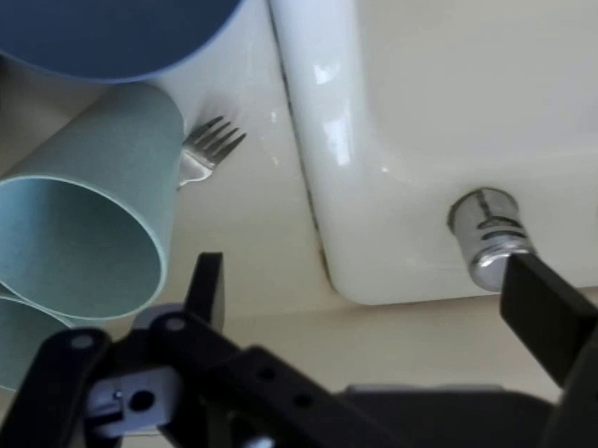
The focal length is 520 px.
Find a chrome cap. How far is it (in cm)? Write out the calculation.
Pixel: (489, 235)
Edge pixels: (461, 251), (522, 225)
Span in the image = √((522 − 461)² + (251 − 225)²) = 66 px
Actual span ≈ 3.9 cm
Distance = focal length × actual span ÷ span in the image = 520 × 3.9 ÷ 66 = 30.7 cm
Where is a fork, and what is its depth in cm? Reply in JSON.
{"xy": [201, 154], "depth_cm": 34.6}
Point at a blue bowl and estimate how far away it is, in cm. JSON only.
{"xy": [93, 15], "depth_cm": 26.8}
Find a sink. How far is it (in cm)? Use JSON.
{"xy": [327, 59], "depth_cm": 29.5}
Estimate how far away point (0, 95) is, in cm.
33.1
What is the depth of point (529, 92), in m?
0.31
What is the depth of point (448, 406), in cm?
9.1
